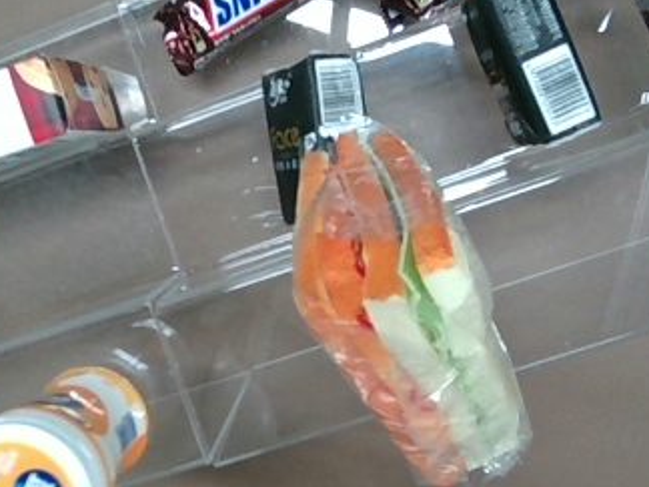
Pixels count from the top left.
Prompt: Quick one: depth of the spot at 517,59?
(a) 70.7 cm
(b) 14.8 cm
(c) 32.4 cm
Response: (c) 32.4 cm

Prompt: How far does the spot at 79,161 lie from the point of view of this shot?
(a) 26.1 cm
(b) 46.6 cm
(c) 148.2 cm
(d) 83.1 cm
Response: (b) 46.6 cm

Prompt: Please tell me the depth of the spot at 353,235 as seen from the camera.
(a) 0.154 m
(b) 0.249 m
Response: (b) 0.249 m

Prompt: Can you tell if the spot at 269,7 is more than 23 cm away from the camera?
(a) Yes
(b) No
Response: (a) Yes

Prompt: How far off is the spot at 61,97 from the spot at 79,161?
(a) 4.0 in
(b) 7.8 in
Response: (a) 4.0 in

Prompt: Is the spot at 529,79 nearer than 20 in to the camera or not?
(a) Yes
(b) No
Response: (a) Yes

